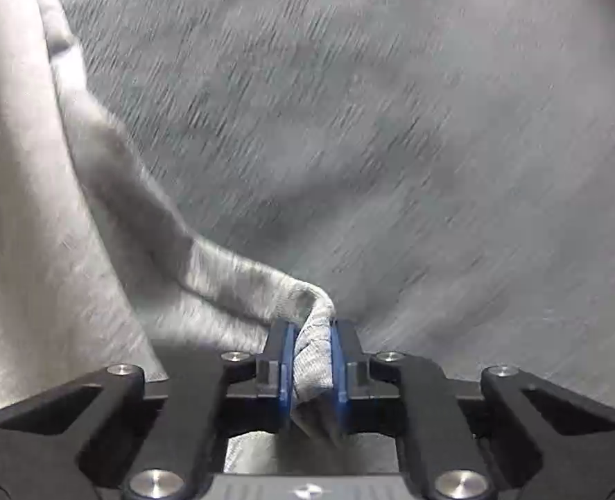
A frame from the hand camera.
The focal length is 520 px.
How far from the camera would you say the spot at pixel (514, 2) is? Approx. 10.5 inches.
Where along the depth axis is the spot at pixel (469, 102), counting from the camera? Approx. 8.9 inches.
How far from the camera would you say the spot at pixel (553, 319) is? Approx. 7.1 inches.
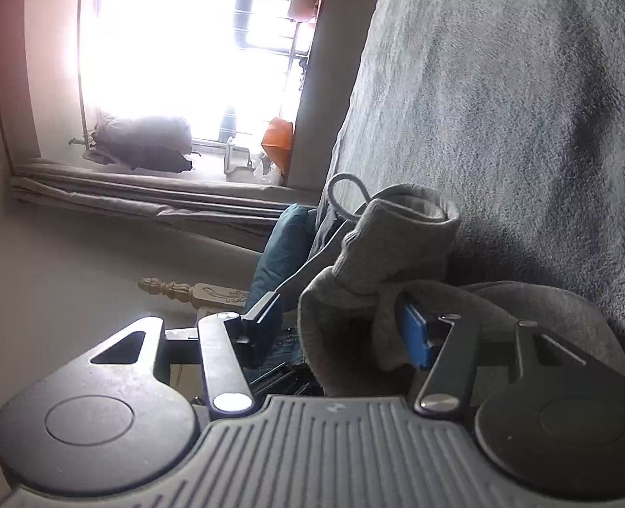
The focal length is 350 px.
How far from the camera would you say the spot at pixel (252, 53) is? Approx. 83.3 inches.
Where along the depth axis is the spot at pixel (85, 257), counting from the camera? Approx. 70.9 inches.
How far from the camera would you say the spot at pixel (110, 274) is? Approx. 69.5 inches.
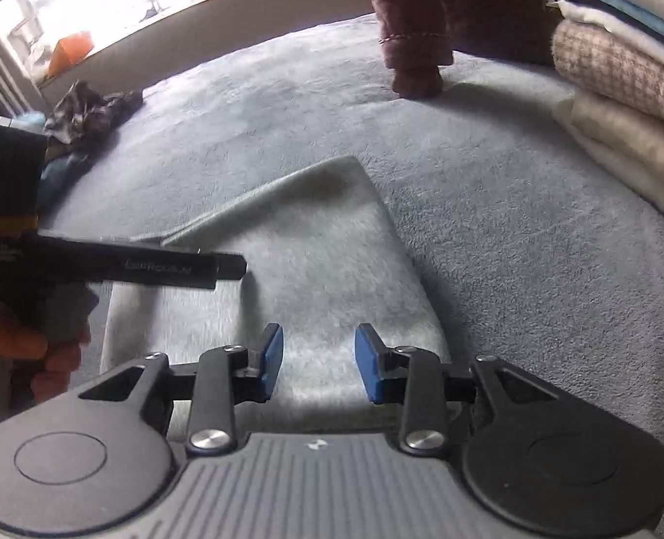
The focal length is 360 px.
How far from the camera would you say the spot at pixel (431, 38) is? Approx. 16.2 inches.
Where along the depth axis is the spot at pixel (581, 26), counting from the camera? Approx. 8.8 inches.
How far from the camera would you say the spot at pixel (500, 0) is? Approx. 17.1 inches.
